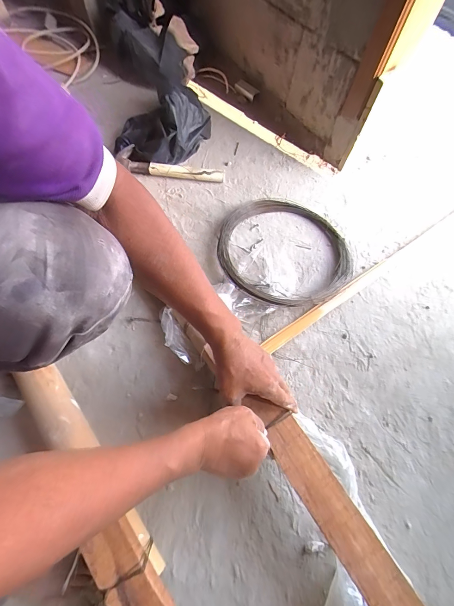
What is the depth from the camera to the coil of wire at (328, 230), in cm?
68.1
